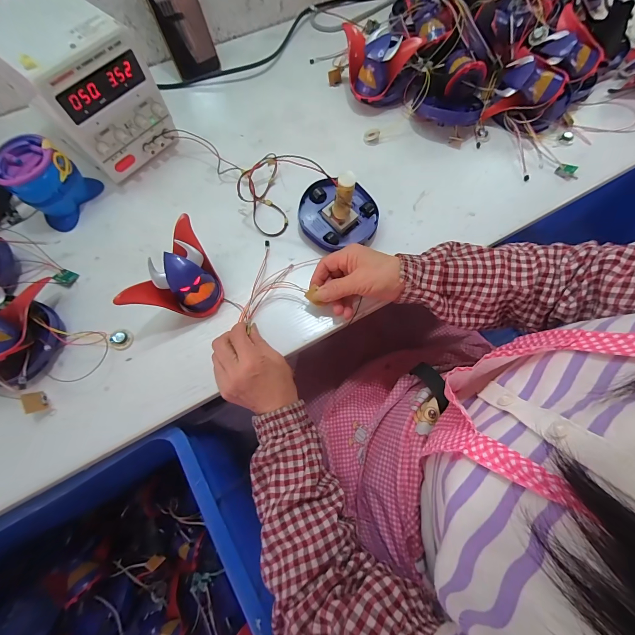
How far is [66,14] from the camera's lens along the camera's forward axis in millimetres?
355

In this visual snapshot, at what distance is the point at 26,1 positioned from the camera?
0.364m

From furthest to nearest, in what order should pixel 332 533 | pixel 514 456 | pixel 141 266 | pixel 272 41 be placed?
pixel 272 41 > pixel 141 266 > pixel 332 533 > pixel 514 456

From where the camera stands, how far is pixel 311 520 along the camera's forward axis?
292 millimetres

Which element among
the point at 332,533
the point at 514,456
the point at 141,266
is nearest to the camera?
the point at 514,456

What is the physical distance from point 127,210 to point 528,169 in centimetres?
62.3

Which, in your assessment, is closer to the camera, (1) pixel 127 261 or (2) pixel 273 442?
(2) pixel 273 442

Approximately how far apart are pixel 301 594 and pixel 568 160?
0.679 meters

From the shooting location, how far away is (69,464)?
1.107 feet

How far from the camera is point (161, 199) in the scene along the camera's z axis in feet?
1.501

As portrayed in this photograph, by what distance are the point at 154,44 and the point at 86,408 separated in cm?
61.2

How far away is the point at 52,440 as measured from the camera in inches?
13.70

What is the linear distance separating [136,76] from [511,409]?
0.568 meters

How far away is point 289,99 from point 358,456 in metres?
0.602

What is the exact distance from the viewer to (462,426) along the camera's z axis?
261 mm

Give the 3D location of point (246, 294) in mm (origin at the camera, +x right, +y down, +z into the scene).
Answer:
(-95, -31, 408)

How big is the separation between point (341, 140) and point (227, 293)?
319 mm

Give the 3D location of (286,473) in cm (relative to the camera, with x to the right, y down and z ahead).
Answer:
(-3.2, 16.2, 31.3)

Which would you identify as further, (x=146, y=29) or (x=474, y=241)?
(x=146, y=29)

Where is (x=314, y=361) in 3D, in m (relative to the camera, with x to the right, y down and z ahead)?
(-0.006, 0.084, 0.574)

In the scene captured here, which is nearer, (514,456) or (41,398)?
(514,456)

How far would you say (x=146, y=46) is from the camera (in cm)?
52.8

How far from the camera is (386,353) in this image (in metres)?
0.578
